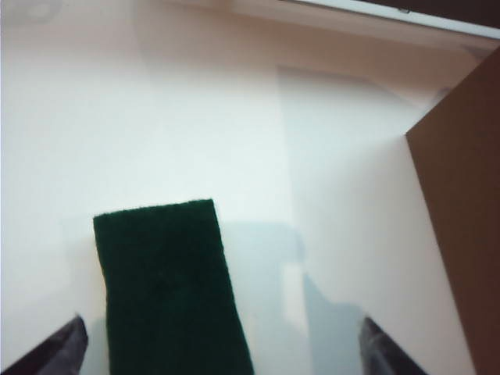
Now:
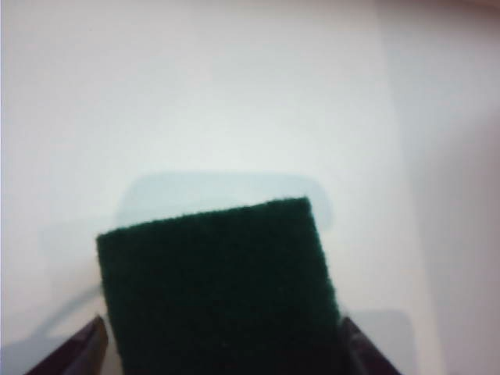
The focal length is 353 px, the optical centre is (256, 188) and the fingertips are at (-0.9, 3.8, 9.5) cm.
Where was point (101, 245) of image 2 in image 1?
[96, 222]
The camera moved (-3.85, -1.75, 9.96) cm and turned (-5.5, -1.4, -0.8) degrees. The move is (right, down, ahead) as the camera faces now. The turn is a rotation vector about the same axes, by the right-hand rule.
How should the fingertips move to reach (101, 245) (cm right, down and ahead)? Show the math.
Match in image 1: (96, 222)
Lens distortion: small
Corrected for the turn = (96, 222) rotated by (5.5, 1.4, 0.8) degrees = (107, 186)
Disparity in y = 186 − 245 = -59 px
Pixels from centre = 186 − 188 = -2 px
Depth = (focal length × move down − pixels from centre × move ahead) / disparity = (353 × (-1.75) − (-2) × 9.96) / (-59) = (-617.75 − (-19.92)) / (-59) = -597.83 / (-59) = 10.1 cm
Right of the camera = (x − centre x) × depth / focal length = (101 − 256) × 10.1 / 353 = -4.4 cm
Down from the camera = (y − centre y) × depth / focal length = (245 − 188) × 10.1 / 353 = 1.6 cm
From the fingertips = (right, down, depth) − fingertips = (-4.4, 1.6, 10.1) − (-0.9, 3.8, 9.5) = (-3.5, -2.2, 0.6) cm
Would the fingertips close on that exact spot? no
